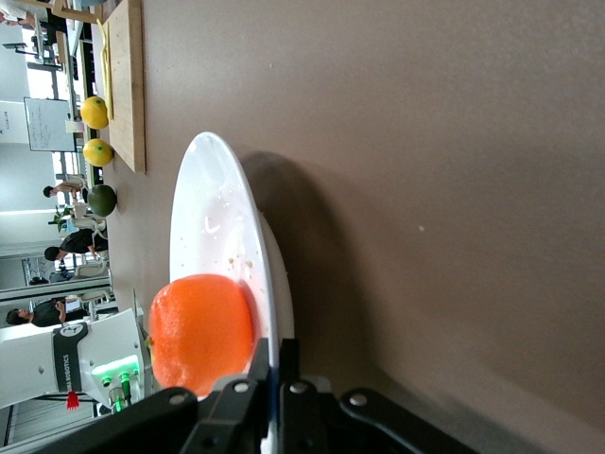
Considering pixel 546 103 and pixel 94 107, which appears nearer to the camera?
pixel 546 103

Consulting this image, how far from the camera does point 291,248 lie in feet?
0.663

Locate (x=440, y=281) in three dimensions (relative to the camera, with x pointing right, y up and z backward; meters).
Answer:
(0.044, -0.017, -0.120)

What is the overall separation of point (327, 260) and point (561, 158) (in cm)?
10.5

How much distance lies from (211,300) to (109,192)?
83.5 cm

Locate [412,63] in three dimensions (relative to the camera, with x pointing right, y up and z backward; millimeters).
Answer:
(36, 55, -121)

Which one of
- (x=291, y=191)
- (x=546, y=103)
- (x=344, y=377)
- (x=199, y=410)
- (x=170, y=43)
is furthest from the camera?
(x=170, y=43)

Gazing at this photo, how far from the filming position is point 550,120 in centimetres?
8.8

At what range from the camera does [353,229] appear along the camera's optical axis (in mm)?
155

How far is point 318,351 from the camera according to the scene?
188 millimetres

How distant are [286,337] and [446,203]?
8.4cm

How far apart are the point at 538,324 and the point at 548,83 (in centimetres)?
6.1

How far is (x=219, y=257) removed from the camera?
0.260 meters

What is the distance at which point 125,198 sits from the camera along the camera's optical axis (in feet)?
2.527

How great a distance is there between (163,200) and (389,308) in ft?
1.278

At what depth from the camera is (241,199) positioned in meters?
0.228

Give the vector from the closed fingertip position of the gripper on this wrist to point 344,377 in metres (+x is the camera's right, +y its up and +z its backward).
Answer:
(0.029, -0.010, -0.008)

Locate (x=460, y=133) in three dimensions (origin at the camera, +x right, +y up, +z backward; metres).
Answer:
(0.047, 0.028, -0.109)

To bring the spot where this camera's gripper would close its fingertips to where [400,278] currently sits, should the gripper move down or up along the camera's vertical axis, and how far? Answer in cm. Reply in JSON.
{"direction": "up", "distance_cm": 4.1}

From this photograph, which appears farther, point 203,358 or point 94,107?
point 94,107

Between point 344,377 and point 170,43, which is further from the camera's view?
point 170,43

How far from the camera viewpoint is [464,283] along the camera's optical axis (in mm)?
112

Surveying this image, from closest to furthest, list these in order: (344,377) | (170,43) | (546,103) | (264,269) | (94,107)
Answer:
(546,103), (264,269), (344,377), (170,43), (94,107)

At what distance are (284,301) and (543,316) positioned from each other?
0.096 meters

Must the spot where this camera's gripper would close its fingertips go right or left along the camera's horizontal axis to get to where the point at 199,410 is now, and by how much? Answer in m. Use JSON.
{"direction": "left", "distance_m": 0.022}

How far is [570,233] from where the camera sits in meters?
0.087

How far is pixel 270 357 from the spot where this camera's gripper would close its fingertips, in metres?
0.032
